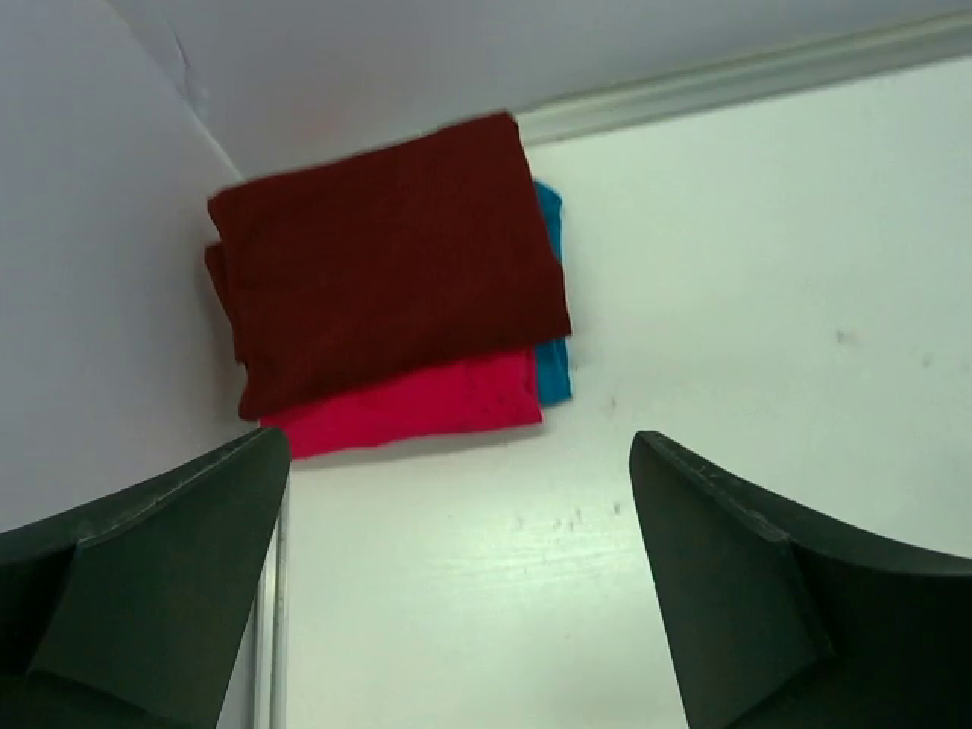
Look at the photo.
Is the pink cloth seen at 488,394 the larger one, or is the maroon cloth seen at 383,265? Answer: The maroon cloth.
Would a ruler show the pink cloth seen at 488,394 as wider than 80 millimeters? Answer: Nope.
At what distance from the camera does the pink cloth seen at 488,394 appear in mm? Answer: 449 millimeters.
